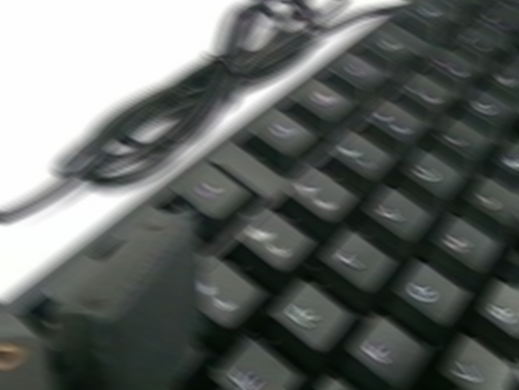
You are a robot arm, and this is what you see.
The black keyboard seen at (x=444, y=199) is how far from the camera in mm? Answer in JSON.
{"estimate_mm": 139}
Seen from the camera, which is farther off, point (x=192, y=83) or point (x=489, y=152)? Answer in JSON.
{"estimate": "point (x=192, y=83)"}
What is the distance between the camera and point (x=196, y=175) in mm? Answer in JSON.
{"estimate_mm": 140}
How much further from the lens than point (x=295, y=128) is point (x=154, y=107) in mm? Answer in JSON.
{"estimate_mm": 24}
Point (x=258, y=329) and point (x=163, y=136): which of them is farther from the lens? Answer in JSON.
{"estimate": "point (x=163, y=136)"}
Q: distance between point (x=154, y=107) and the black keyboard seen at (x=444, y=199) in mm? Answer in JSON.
{"estimate_mm": 98}
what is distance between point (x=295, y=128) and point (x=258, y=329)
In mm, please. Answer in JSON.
{"estimate_mm": 60}
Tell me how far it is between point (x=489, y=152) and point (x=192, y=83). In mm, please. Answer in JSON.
{"estimate_mm": 103}
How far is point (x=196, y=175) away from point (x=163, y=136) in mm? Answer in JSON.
{"estimate_mm": 30}
